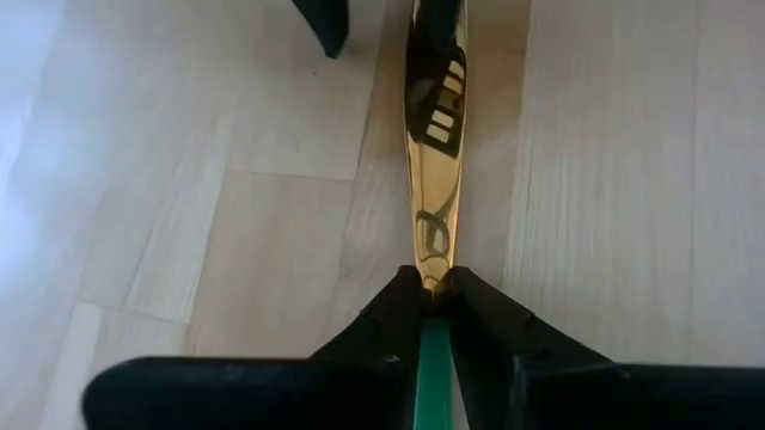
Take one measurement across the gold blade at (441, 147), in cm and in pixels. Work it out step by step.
Actual span: about 1.5 cm
Edges: (406, 147), (461, 148)
Apparent span = sqrt((461 - 406)^2 + (148 - 147)^2) = 55 px
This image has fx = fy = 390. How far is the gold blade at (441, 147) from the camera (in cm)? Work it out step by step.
Depth = focal length * actual span / apparent span = 390 * 1.5 / 55 = 10.6 cm
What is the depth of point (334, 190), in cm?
12.1
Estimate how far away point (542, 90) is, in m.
0.114
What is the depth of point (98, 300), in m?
0.129
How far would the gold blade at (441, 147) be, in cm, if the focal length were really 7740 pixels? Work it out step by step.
Depth = focal length * actual span / apparent span = 7740 * 1.5 / 55 = 211.1 cm
